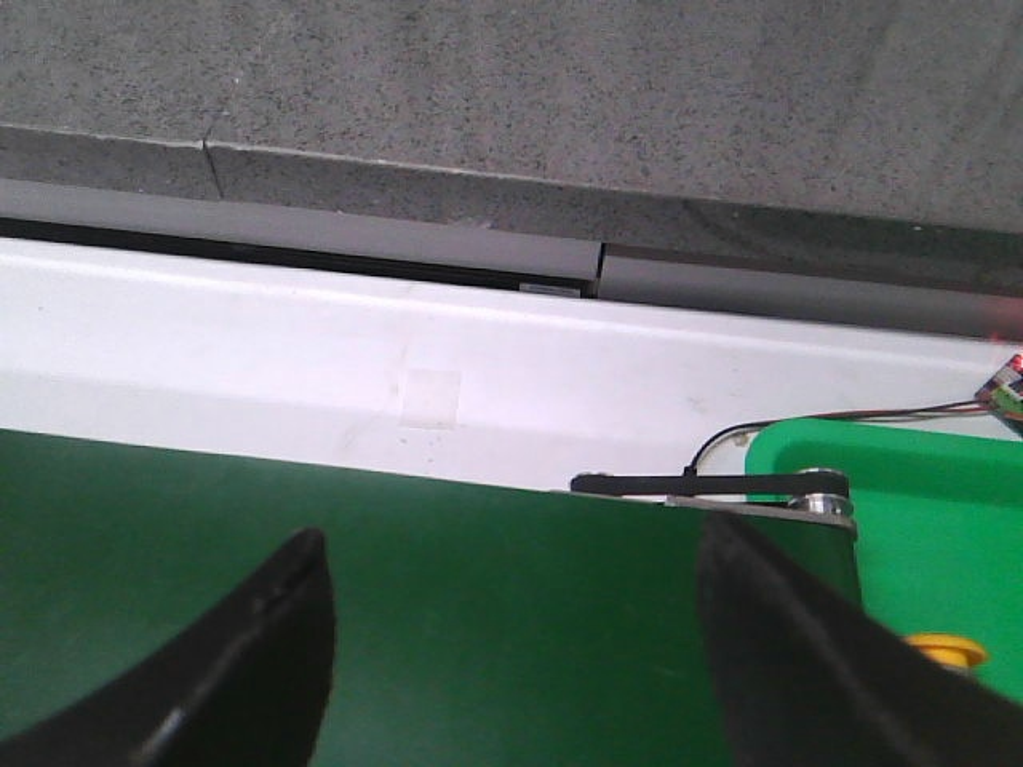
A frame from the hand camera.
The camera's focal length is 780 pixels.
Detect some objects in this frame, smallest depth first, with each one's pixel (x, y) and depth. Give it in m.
dark green board: [481, 625]; 0.296 m
green plastic tray: [939, 516]; 0.398 m

